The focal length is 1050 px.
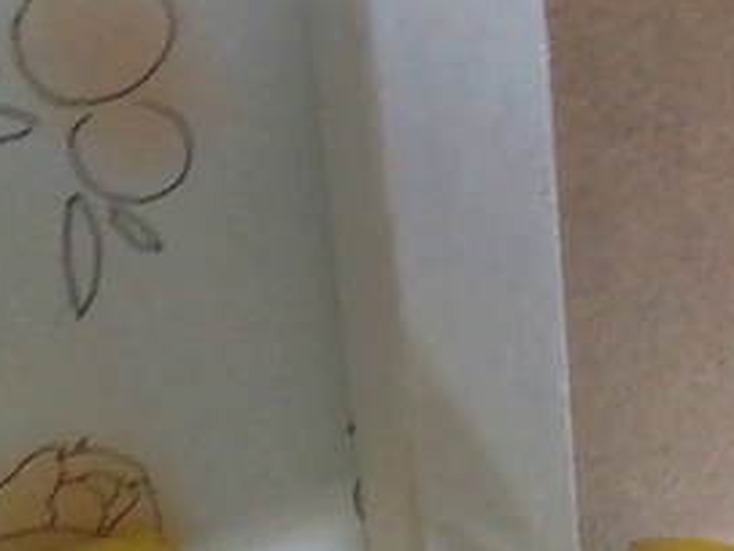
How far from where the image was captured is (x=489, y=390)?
90 mm

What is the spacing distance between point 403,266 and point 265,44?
0.075 ft

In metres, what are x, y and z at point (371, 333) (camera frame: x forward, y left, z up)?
(0.092, 0.000, -0.005)

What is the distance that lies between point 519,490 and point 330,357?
0.021m

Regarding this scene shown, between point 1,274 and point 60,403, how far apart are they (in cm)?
1.2

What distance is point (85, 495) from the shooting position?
9.5 centimetres

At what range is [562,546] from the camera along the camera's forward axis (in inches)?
3.70

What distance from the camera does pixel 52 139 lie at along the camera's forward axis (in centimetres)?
8.7

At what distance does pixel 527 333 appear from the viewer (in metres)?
0.089

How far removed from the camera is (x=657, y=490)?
0.101 meters

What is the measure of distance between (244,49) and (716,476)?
0.060 meters

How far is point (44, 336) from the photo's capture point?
91mm

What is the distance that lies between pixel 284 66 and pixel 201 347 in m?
0.026

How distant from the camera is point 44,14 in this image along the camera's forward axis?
8.5 centimetres

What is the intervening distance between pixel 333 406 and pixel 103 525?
0.023m

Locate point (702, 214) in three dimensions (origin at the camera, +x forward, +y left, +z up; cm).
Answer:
(9.2, -3.0, 0.5)

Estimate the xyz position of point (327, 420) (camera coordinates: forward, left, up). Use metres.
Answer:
(0.099, 0.004, -0.013)

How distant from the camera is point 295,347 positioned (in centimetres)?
9.7
